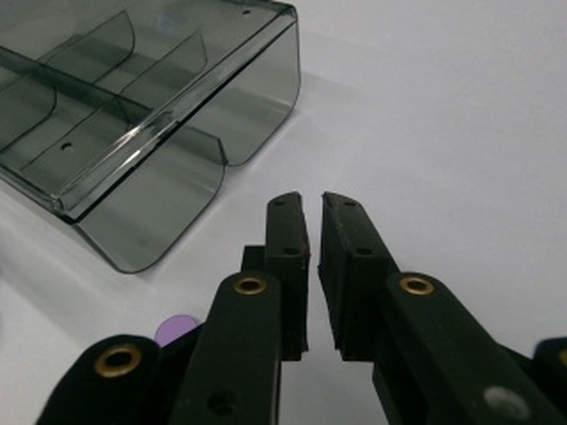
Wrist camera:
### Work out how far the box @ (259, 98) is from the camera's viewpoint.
16.0 centimetres.

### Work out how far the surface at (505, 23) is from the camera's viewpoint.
22.2 centimetres.

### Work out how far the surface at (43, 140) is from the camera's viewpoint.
19.8 centimetres.

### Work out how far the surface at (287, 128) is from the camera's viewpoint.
18.8 centimetres.

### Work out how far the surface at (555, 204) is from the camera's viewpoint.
14.8 centimetres.

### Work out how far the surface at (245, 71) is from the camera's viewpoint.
14.4 centimetres.

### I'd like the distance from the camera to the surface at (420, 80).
19.9 centimetres.

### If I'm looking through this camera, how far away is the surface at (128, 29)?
22.6 centimetres.

